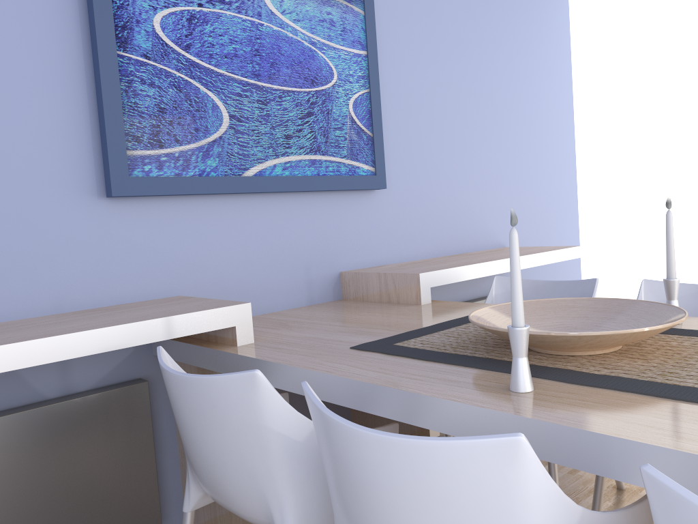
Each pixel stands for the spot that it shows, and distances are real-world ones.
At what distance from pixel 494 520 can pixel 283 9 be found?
2117 millimetres

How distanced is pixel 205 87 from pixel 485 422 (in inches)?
62.6

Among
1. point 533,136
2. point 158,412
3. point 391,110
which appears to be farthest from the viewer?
point 533,136

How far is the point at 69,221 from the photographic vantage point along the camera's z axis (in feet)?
6.24

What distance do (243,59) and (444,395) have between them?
1.59m

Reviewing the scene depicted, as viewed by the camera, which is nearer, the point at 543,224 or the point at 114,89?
the point at 114,89

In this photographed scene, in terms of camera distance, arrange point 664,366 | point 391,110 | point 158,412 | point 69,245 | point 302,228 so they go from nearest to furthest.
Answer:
point 664,366
point 69,245
point 158,412
point 302,228
point 391,110

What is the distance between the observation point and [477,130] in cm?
334

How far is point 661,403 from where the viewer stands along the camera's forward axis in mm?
1023

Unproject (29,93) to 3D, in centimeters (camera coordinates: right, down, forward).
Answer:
(-96, -51, 182)

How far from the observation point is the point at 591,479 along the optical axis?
2.34 m

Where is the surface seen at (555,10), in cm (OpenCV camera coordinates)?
(133, -162, 389)

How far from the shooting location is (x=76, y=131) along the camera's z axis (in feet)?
6.28

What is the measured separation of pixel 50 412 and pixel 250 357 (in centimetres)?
67

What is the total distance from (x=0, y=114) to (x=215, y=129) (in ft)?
2.21

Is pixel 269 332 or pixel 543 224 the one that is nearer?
pixel 269 332

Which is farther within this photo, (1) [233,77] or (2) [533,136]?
(2) [533,136]

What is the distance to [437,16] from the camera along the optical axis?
3102mm

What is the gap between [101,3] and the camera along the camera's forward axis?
189 centimetres

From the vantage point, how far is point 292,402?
249 cm

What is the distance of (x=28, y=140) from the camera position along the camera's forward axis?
1.82 m

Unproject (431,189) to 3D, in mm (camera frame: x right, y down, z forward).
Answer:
(421, -369, 3076)

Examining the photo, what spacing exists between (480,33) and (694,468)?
2985 millimetres
